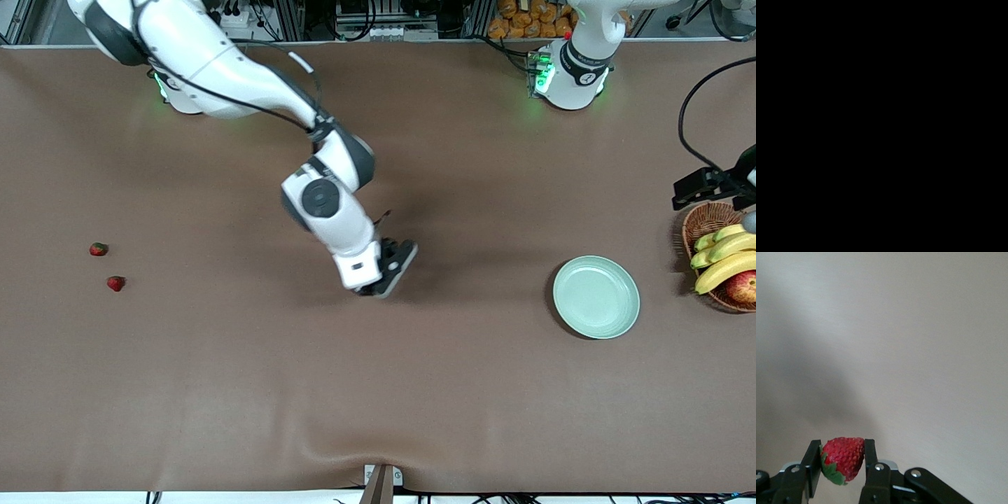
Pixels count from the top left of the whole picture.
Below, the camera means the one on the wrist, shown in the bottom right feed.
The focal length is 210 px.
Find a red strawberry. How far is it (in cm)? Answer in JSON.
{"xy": [842, 458], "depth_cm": 14.1}
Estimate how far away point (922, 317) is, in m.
0.243
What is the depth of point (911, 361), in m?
0.236
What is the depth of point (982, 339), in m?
0.233
